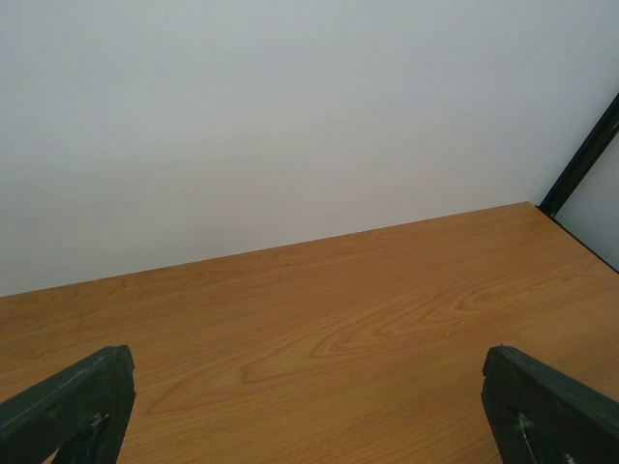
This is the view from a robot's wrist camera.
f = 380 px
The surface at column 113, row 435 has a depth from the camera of 3 inches.
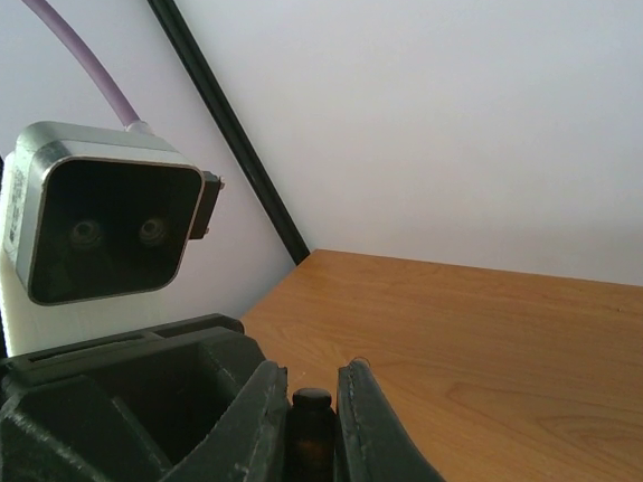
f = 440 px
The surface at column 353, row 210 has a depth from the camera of 29 inches.
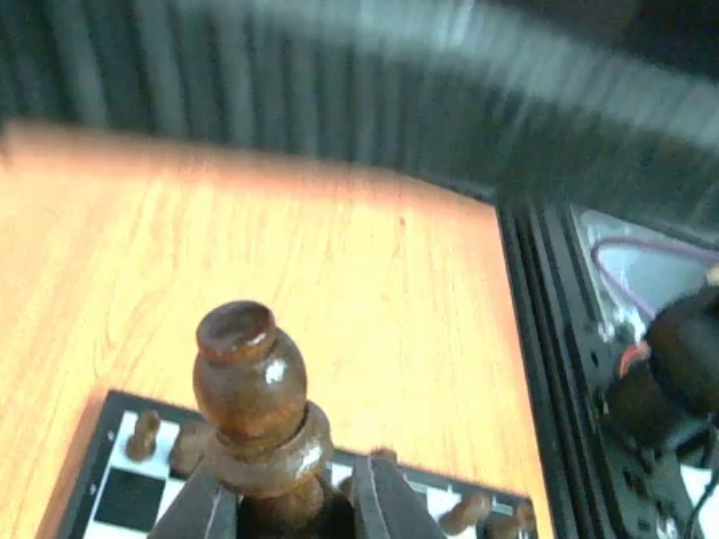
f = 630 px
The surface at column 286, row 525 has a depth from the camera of 3 inches.
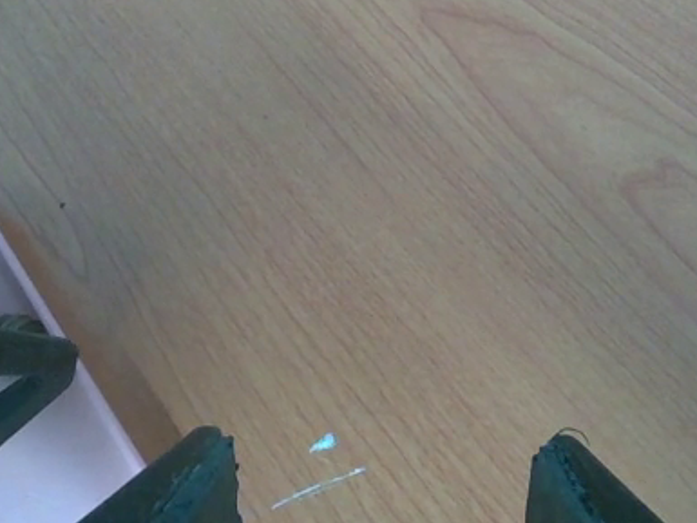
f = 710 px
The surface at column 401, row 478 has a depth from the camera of 9 inches.
